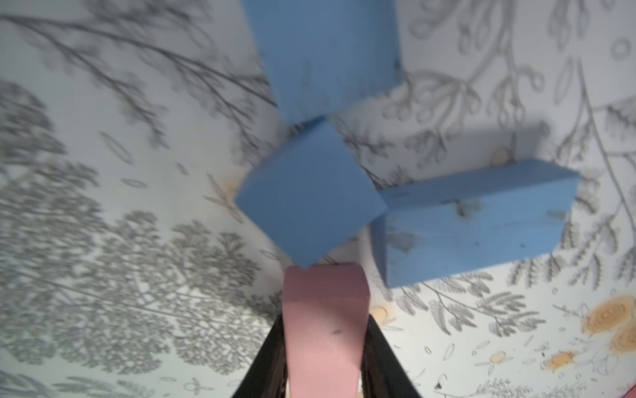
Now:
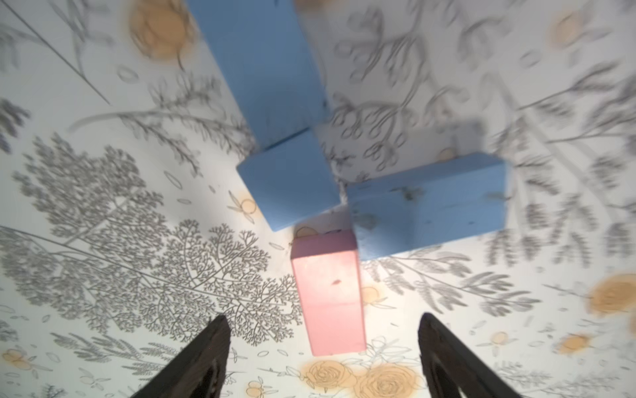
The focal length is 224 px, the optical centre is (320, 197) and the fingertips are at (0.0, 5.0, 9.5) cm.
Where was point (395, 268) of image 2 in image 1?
[412, 286]
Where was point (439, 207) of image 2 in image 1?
[493, 226]
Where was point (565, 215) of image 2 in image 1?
[595, 236]
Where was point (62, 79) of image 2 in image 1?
out of view
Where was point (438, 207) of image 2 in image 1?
[492, 226]
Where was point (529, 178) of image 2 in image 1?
[576, 195]
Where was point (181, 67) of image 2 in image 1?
out of view
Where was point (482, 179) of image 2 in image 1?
[548, 194]
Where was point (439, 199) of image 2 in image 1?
[496, 216]
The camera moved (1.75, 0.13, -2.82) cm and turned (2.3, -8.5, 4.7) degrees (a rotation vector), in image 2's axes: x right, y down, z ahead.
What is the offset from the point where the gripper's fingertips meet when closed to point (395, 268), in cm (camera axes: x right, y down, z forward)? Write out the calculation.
In image 1: (412, 286)
Lens distortion: small
With the camera's turn undone = (412, 286) rotated by (-2.3, 8.5, -4.7) degrees = (464, 294)
Parallax in x = 464 - 395 = 69 px
Pixels from centre = 464 - 320 = 144 px
Depth = (focal length * move right - pixels from centre * move ahead) / parallax = (224 * 1.75 - 144 * (-2.82)) / 69 = (392 - (-406.08)) / 69 = 798.08 / 69 = 11.6 cm
Right of the camera ≈ 3.9 cm
Down from the camera ≈ 3.4 cm
From the fingertips = (right, down, depth) - fingertips = (3.9, 3.4, 11.6) - (0.0, 5.0, 9.5) = (3.9, -1.6, 2.1) cm
Between the fingers? no
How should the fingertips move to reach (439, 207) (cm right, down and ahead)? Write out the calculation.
In image 1: (493, 226)
Lens distortion: small
With the camera's turn undone = (493, 226) rotated by (-2.3, 8.5, -4.7) degrees = (557, 222)
Parallax in x = 557 - 439 = 118 px
Pixels from centre = 557 - 320 = 237 px
Depth = (focal length * move right - pixels from centre * move ahead) / parallax = (224 * 1.75 - 237 * (-2.82)) / 118 = (392 - (-668.34)) / 118 = 1060.34 / 118 = 9.0 cm
Right of the camera = (x - centre x) * depth / focal length = (439 - 320) * 9.0 / 224 = 4.8 cm
Down from the camera = (y - centre y) * depth / focal length = (207 - 197) * 9.0 / 224 = 0.4 cm
From the fingertips = (right, down, depth) - fingertips = (4.8, 0.4, 9.0) - (0.0, 5.0, 9.5) = (4.8, -4.6, -0.5) cm
Between the fingers? no
